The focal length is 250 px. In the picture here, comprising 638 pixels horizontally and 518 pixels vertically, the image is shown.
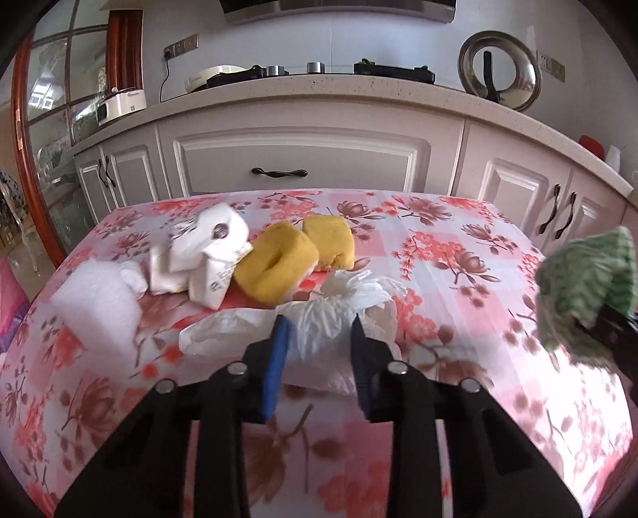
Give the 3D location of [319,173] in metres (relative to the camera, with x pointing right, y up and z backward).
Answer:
(0.003, 0.184, -0.486)

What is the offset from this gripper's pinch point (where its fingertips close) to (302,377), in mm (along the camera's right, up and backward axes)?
(-9, -28, 7)

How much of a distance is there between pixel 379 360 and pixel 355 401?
7.4 centimetres

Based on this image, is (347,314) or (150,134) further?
(150,134)

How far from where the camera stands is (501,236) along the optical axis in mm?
300

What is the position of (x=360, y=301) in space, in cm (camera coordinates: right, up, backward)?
(2.4, -2.2, -13.5)

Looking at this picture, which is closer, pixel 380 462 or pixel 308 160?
pixel 380 462

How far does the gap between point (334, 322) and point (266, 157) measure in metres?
0.465

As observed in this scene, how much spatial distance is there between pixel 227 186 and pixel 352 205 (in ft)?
1.173

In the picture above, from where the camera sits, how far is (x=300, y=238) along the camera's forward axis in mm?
191

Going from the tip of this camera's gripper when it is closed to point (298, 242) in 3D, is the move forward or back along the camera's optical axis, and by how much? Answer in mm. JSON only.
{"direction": "forward", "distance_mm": 59}

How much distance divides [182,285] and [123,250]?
172mm

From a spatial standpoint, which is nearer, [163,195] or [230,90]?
[230,90]

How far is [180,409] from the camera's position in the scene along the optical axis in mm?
60

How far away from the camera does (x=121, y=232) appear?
31.1 centimetres

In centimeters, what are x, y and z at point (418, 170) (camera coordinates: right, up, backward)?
(19.3, 17.8, -42.6)

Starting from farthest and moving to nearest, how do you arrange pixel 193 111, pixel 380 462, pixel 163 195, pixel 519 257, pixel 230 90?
pixel 163 195 → pixel 193 111 → pixel 230 90 → pixel 519 257 → pixel 380 462

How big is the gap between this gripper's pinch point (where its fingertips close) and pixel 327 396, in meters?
0.053

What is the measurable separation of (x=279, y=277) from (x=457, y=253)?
8.40 inches

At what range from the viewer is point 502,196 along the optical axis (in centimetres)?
39.1

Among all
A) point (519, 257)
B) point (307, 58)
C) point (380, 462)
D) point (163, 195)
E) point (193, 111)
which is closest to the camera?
point (380, 462)

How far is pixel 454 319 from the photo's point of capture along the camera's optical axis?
18.7 centimetres

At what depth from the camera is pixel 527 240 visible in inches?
11.70

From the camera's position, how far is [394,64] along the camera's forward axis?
683mm

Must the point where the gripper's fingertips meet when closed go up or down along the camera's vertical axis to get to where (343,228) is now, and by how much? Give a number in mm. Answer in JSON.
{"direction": "up", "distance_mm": 68}

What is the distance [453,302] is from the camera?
203mm

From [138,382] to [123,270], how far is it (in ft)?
0.310
